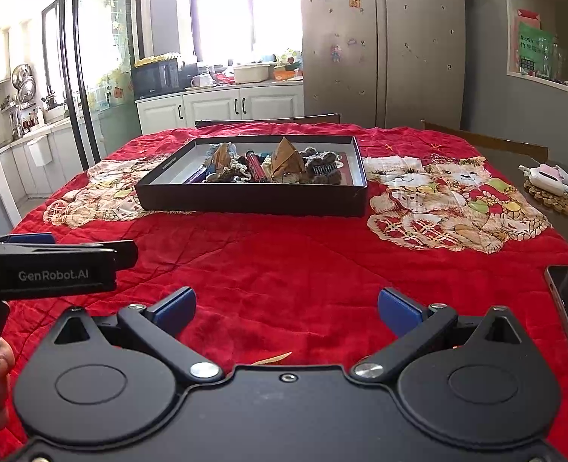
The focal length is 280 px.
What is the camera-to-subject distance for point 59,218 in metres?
0.377

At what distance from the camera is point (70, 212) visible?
0.393 metres

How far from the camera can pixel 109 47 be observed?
1.547 meters

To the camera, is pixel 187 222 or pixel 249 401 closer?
pixel 249 401

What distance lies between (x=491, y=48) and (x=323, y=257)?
1.487 metres

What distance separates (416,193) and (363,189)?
0.118 m

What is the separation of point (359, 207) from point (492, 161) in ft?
1.596

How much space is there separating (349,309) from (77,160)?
2.743 metres

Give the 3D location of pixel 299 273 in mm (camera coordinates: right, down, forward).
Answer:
(15, 40, 262)

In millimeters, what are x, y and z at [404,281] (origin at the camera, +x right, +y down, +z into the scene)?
(110, 47, 238)

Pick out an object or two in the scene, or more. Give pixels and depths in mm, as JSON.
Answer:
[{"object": "shallow black cardboard tray", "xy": [251, 201], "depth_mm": 343}]

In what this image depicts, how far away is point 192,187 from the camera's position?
345 millimetres

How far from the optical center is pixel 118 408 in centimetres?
3.9

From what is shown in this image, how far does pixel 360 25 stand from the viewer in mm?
1104

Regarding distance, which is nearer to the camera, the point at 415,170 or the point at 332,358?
the point at 332,358

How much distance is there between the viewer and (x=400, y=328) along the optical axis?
0.103m

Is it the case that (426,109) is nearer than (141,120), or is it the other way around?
(426,109)

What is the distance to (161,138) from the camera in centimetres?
68.9
